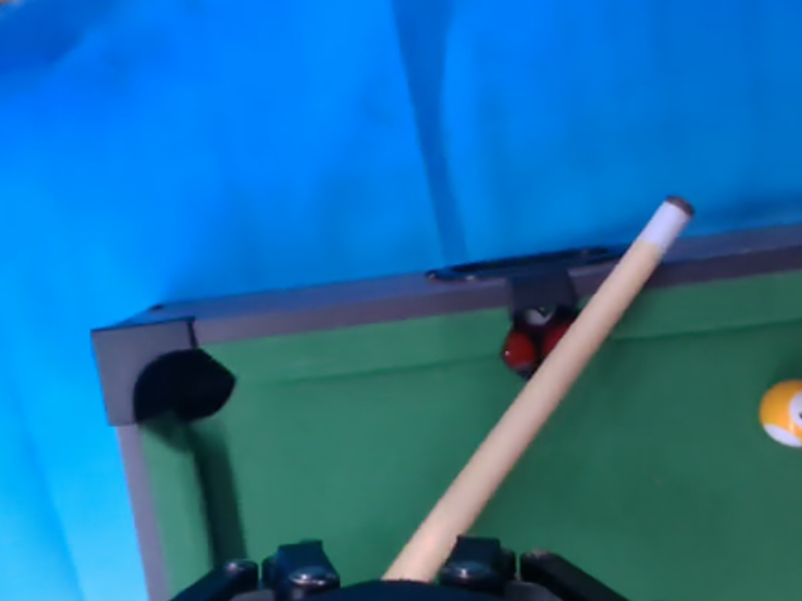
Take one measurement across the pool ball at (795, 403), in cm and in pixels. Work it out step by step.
Actual size ≈ 2.5 cm
Edge pixels: (795, 379), (795, 445)
Apparent size = 445 − 379 = 66 px
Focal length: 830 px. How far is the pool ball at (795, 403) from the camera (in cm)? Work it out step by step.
Depth = focal length × actual size ÷ apparent size = 830 × 2.5 ÷ 66 = 31.4 cm
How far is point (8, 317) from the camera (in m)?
0.393
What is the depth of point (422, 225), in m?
0.381
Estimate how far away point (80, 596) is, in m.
0.417
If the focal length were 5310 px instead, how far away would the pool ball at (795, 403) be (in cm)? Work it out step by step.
Depth = focal length × actual size ÷ apparent size = 5310 × 2.5 ÷ 66 = 201.1 cm
